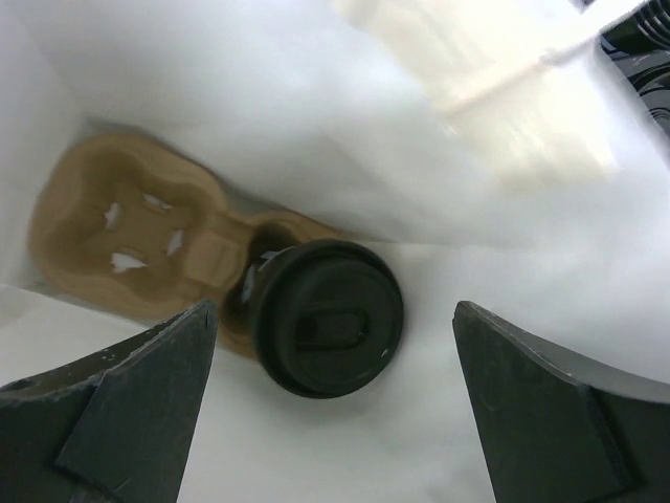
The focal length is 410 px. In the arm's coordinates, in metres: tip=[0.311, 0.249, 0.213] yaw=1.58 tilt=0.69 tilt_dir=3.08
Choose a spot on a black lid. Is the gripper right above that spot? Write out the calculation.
Black lid: pixel (327, 301)
Going straight down, the gripper lands at: (328, 267)
Gap right in the picture ≈ -0.001 m
Gap up in the picture ≈ -0.019 m
Picture right, in the arm's axes = (cos(yaw), sin(yaw)) = (cos(1.58), sin(1.58)) = (-0.009, 1.000)
Picture up, in the arm's axes = (-sin(yaw), cos(yaw)) = (-1.000, -0.009)
Move = gap right · picture right + gap up · picture up = -0.001 · (-0.009, 1.000) + (-0.019) · (-1.000, -0.009) = (0.019, -0.001) m
New position = tip + move = (0.311, 0.249) + (0.019, -0.001) = (0.330, 0.248) m
Length of the move = √(0.019² + (-0.001)²) = 0.019 m
Lined up (within 0.02 m)? 0.019 < 0.02, so yes
